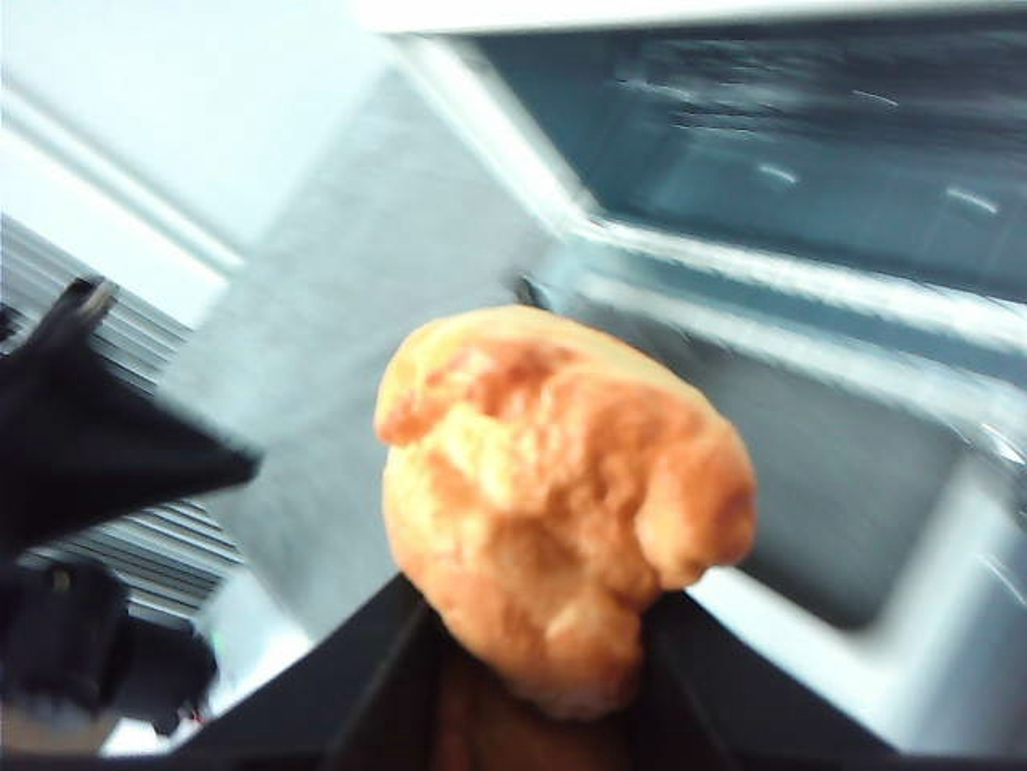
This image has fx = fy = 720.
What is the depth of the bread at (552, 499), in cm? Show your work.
Actual size ≈ 4.6 cm
Edge pixels: (387, 368), (665, 589)
Size in the image = √((665 - 387)² + (589 - 368)²) = 355 px
Distance from the camera = focal length · actual size / size in the image = 720 · 4.6 / 355 = 9.3 cm
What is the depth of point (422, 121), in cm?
73.1
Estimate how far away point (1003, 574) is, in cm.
27.2
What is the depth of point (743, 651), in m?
0.083
